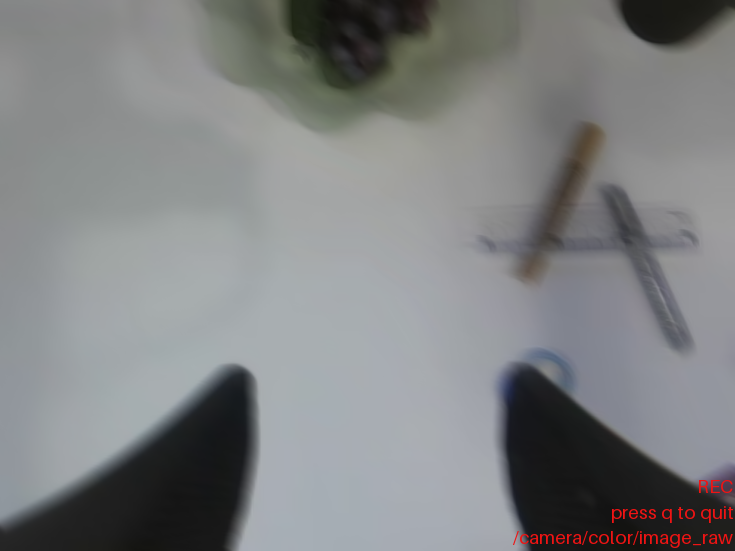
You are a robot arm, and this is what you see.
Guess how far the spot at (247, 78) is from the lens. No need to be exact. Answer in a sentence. It's about 15 inches away.
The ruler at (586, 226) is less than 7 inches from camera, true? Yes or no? no
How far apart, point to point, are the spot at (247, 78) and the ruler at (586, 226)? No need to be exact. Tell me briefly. Estimated: 11 inches.
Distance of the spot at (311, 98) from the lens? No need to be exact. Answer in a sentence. I'd say 17 inches.
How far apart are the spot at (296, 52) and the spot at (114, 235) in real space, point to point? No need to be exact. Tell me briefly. Around 7 inches, point to point.
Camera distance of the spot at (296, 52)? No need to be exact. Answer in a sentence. That's 16 inches.
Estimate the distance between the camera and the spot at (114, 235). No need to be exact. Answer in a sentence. The depth is 16 inches.
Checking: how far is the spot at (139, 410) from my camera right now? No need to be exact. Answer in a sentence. That's 16 inches.
